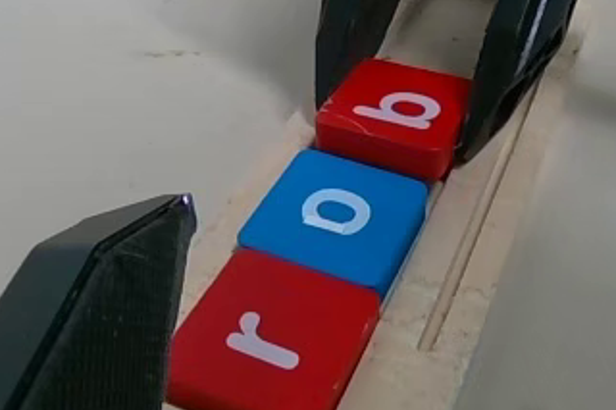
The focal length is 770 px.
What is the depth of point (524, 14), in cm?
16.5
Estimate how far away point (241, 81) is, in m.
0.184
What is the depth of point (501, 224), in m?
0.148
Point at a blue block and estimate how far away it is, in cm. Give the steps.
Pixel: (345, 220)
Endpoints: (269, 192), (410, 242)
Size in pixels = √((410 − 269)² + (242 − 192)²) = 150 px
Physical size ≈ 2.8 cm
Distance from the camera = focal length × physical size ÷ size in pixels = 770 × 2.8 ÷ 150 = 14.4 cm
